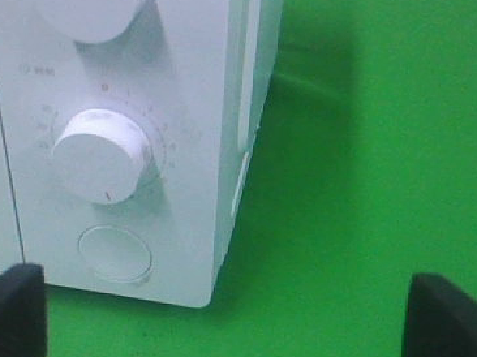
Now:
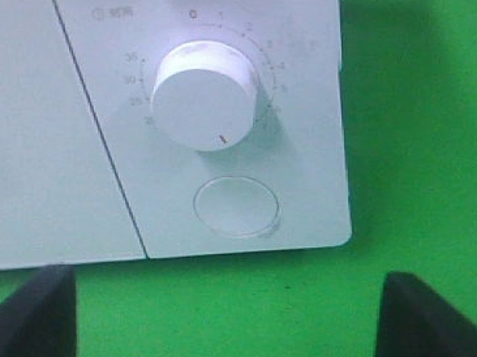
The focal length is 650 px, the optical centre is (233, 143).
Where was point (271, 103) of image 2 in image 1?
[160, 174]
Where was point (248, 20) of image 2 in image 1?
[148, 103]
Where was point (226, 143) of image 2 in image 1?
[110, 200]
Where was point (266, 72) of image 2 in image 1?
[159, 148]
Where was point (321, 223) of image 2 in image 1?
[186, 285]
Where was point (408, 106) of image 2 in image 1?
[305, 193]
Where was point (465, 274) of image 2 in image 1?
[301, 355]
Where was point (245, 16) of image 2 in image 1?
[147, 100]
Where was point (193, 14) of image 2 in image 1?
[105, 88]
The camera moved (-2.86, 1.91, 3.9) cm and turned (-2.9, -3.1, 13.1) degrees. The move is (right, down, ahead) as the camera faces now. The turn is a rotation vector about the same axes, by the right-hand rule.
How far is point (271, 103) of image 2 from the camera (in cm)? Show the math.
Same point in image 1: (160, 174)
Lens distortion: small
Corrected for the turn = (160, 174) rotated by (2.9, 3.1, -13.1) degrees = (200, 153)
Disparity in x = 200 − 271 = -71 px
Pixels from centre = 200 − 233 = -33 px
Depth = (focal length × move right − pixels from centre × move ahead) / disparity = (650 × (-2.86) − (-33) × 3.9) / (-71) = (-1859 − (-128.7)) / (-71) = -1730.3 / (-71) = 24.4 cm
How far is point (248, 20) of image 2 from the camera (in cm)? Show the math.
Same point in image 1: (148, 103)
Lens distortion: small
Corrected for the turn = (148, 103) rotated by (2.9, 3.1, -13.1) degrees = (172, 87)
Disparity in x = 172 − 248 = -76 px
Pixels from centre = 172 − 233 = -61 px
Depth = (focal length × move right − pixels from centre × move ahead) / disparity = (650 × (-2.86) − (-61) × 3.9) / (-76) = (-1859 − (-237.9)) / (-76) = -1621.1 / (-76) = 21.3 cm
